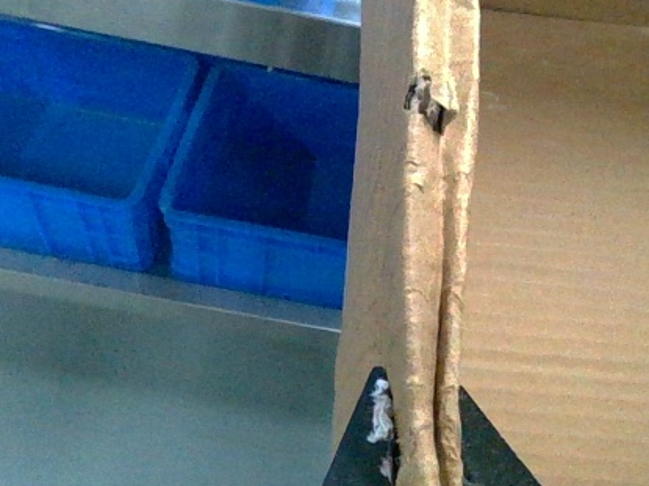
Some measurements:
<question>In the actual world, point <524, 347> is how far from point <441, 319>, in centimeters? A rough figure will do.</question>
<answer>21 centimeters</answer>
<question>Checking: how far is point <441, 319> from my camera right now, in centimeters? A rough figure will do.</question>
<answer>8 centimeters</answer>
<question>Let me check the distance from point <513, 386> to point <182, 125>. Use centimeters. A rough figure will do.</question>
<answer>76 centimeters</answer>
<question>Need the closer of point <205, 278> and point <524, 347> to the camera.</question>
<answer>point <524, 347></answer>
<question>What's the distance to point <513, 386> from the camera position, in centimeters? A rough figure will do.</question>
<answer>26 centimeters</answer>
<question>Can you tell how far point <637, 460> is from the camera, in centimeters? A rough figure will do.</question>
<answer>25 centimeters</answer>
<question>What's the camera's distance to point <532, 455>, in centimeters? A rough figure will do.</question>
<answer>25 centimeters</answer>
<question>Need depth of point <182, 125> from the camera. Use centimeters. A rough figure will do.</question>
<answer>93 centimeters</answer>
